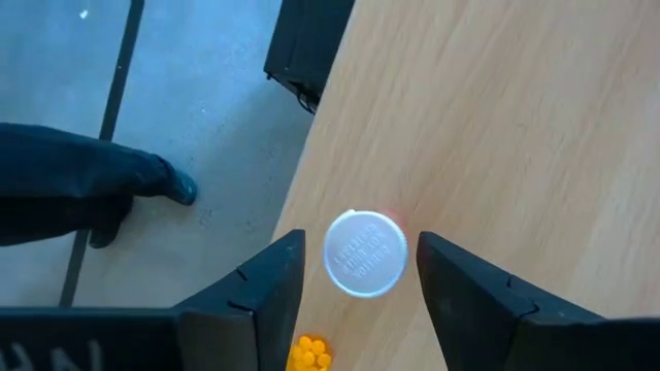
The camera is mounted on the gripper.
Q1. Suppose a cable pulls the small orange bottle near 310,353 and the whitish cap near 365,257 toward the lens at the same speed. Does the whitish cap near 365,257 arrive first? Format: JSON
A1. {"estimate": "yes"}

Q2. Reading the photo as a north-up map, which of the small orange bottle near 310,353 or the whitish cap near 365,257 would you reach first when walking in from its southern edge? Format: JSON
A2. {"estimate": "the small orange bottle"}

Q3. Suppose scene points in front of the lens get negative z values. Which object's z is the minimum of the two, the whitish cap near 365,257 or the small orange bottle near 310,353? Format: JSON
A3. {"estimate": "the small orange bottle"}

